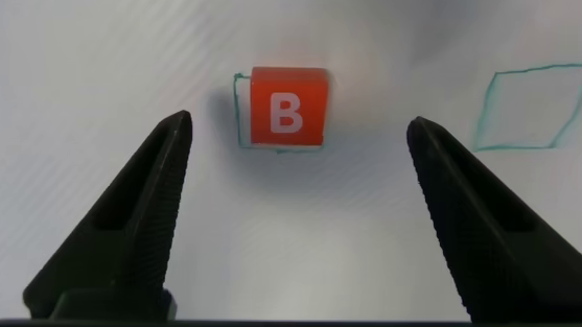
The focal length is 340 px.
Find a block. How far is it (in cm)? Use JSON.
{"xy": [287, 89], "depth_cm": 13.0}
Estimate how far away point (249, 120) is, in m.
0.155
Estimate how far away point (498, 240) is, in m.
0.078
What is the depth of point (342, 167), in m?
0.167
